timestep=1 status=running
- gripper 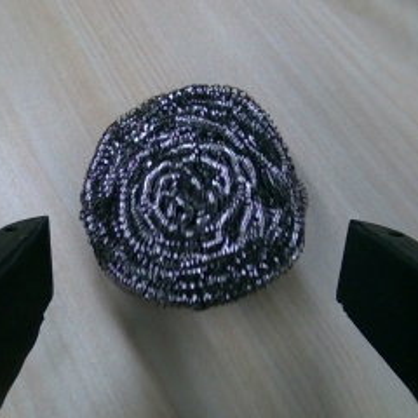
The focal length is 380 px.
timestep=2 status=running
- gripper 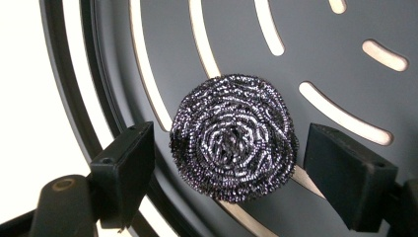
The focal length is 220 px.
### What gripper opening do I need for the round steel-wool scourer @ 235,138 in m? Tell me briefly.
About 0.056 metres, judging by the image.

